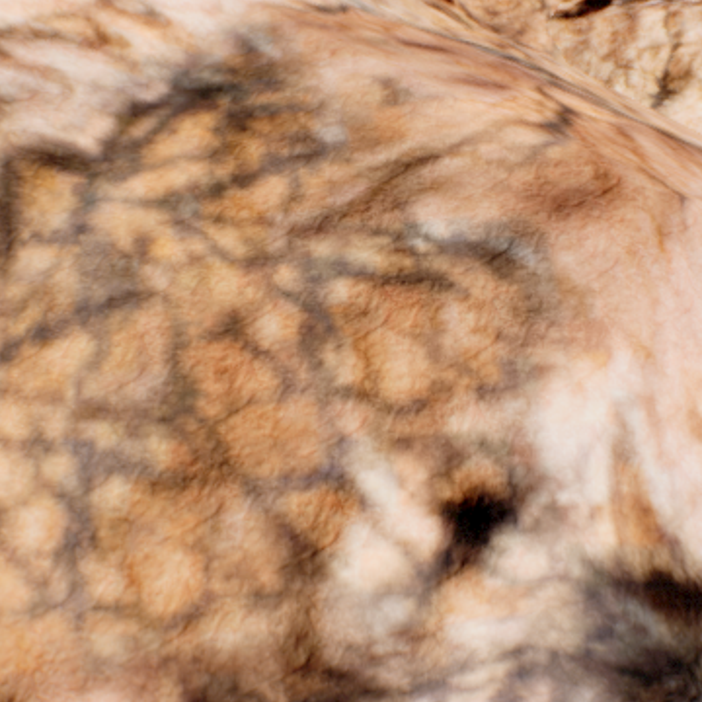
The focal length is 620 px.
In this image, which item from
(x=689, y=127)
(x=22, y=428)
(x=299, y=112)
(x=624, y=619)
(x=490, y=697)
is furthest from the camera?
(x=689, y=127)

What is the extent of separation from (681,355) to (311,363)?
4.76ft

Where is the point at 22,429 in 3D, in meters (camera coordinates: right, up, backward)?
(-1.23, -0.29, -2.59)

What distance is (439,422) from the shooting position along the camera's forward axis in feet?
7.14

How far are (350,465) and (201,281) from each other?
3.22 feet

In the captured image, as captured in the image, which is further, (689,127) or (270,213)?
(689,127)

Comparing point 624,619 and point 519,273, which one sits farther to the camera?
point 519,273

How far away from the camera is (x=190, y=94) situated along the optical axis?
3.18 metres

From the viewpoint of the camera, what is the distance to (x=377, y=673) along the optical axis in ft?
7.01

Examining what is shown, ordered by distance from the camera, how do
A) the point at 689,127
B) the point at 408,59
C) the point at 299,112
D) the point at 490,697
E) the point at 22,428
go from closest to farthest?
the point at 490,697 → the point at 22,428 → the point at 299,112 → the point at 408,59 → the point at 689,127

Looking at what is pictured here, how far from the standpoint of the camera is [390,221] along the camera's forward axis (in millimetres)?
2557

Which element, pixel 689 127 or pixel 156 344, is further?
pixel 689 127

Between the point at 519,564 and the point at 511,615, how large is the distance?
199 mm

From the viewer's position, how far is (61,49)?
3.15 meters

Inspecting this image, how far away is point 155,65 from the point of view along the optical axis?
3257 mm

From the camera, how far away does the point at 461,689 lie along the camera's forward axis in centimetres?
223

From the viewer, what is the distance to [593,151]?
8.75 feet

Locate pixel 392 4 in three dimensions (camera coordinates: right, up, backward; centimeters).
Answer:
(35, 275, -477)

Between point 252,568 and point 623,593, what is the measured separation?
1.21m

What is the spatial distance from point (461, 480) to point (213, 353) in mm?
1023

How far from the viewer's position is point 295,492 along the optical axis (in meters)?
2.20

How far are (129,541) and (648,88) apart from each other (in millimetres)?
5607

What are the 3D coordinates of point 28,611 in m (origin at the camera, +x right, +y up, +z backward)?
(-1.07, -0.87, -2.34)
